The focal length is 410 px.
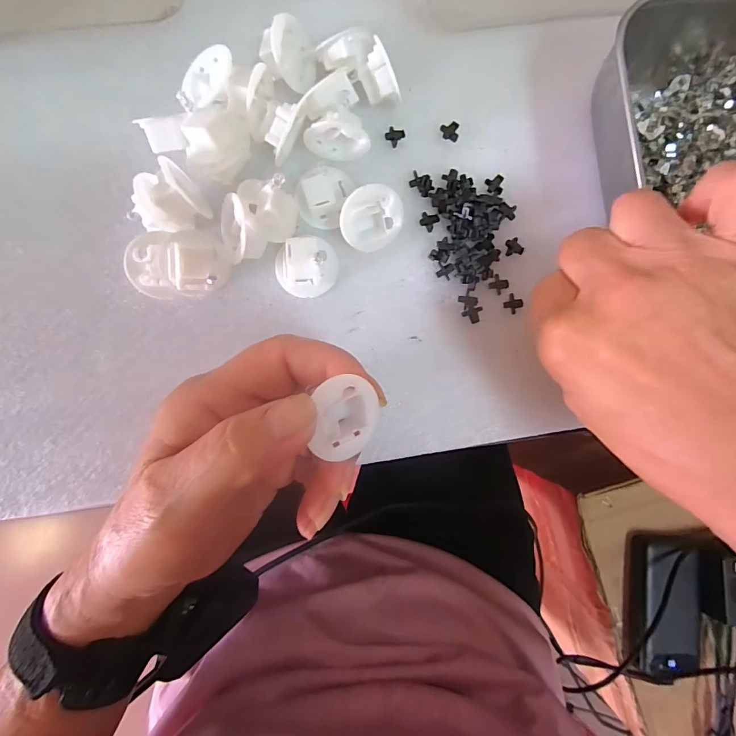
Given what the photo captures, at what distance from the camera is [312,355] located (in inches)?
6.22

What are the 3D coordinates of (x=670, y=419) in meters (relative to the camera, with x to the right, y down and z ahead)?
(0.101, 0.017, 0.135)

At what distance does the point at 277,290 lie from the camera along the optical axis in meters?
0.215

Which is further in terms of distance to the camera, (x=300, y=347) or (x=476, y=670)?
(x=476, y=670)

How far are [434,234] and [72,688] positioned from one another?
267mm

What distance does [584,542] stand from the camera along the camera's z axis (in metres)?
0.506

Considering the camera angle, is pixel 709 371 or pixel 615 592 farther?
pixel 615 592

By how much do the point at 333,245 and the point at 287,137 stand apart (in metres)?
0.054

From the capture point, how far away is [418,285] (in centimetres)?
22.1

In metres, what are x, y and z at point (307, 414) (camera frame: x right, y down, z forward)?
(-0.020, 0.016, 0.138)

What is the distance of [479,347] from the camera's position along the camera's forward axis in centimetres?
22.1

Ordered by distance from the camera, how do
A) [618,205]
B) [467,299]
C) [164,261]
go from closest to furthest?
[618,205], [164,261], [467,299]

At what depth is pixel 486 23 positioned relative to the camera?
0.719 ft

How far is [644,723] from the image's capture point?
504mm

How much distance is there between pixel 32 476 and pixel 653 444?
0.276m

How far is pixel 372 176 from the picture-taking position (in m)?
0.217

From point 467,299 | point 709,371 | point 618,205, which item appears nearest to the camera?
point 709,371

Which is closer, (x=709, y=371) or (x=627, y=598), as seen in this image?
(x=709, y=371)

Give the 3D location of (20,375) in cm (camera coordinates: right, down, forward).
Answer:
(-17.8, 0.4, 20.8)

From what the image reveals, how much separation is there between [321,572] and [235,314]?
0.708 feet

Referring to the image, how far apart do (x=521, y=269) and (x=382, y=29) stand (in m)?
0.150

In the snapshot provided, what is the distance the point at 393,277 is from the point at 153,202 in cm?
12.0

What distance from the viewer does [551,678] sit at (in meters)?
0.315
